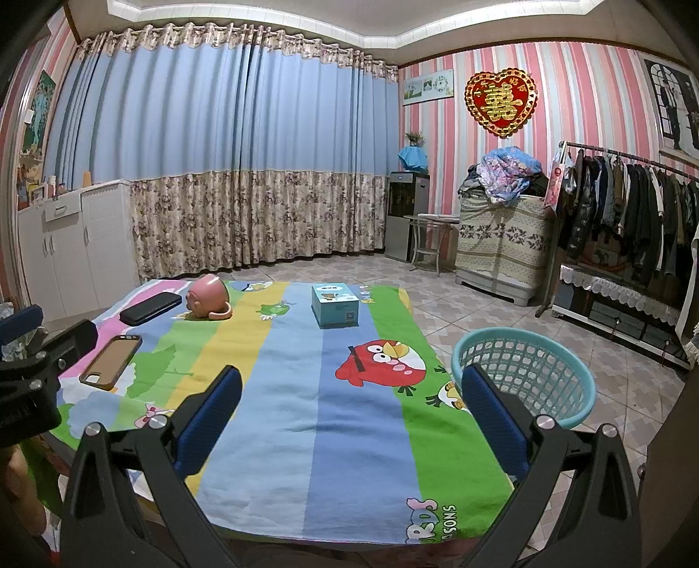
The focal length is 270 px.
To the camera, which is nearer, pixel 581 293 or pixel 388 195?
pixel 581 293

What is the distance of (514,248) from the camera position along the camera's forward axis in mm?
1779

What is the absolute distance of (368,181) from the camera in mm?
2949

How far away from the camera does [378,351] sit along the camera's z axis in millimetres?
399

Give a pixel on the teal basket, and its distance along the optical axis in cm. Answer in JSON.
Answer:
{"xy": [524, 374], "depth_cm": 41.8}

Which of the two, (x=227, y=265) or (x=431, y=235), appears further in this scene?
(x=431, y=235)

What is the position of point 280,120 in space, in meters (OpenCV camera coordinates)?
(-0.686, -1.627, 2.208)

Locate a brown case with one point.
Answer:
(110, 361)

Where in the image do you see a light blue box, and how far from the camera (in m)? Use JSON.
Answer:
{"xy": [335, 305], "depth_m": 0.470}

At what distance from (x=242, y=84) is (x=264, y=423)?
273.9 centimetres

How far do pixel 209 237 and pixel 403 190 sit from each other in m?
2.095

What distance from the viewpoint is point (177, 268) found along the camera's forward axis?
2096 mm

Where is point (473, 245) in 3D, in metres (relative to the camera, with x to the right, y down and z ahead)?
(1.026, -0.348, 2.078)

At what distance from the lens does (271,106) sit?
6.883 feet

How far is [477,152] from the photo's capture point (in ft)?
7.440

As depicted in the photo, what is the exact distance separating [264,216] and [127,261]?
4.581ft

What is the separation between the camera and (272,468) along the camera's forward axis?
19.0 centimetres

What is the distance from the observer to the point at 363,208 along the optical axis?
3.025m

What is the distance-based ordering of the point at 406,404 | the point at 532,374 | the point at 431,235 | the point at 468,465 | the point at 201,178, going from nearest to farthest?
the point at 468,465 < the point at 406,404 < the point at 532,374 < the point at 201,178 < the point at 431,235

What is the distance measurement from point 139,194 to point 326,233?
1.983 metres

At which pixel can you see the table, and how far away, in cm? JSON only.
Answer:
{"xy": [358, 441], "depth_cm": 23.0}
